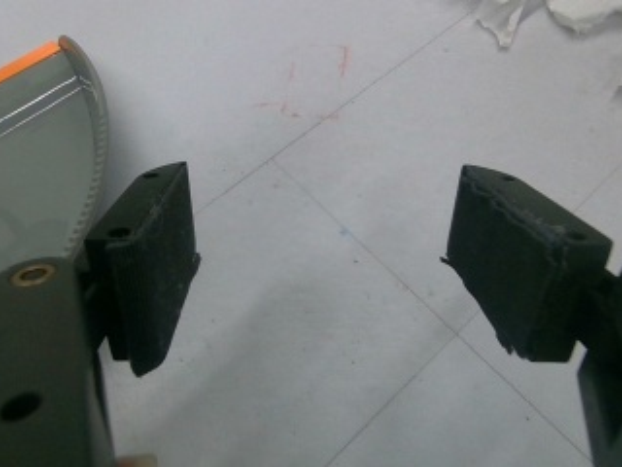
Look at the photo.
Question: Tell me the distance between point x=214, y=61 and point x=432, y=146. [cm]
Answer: about 10.6 cm

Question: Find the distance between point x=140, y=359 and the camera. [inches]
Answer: about 3.3 in

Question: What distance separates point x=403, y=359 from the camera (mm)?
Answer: about 131 mm

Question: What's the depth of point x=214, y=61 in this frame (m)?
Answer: about 0.192 m

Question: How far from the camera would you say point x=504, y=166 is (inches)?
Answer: about 6.3 in

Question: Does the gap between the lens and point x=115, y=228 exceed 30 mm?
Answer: yes

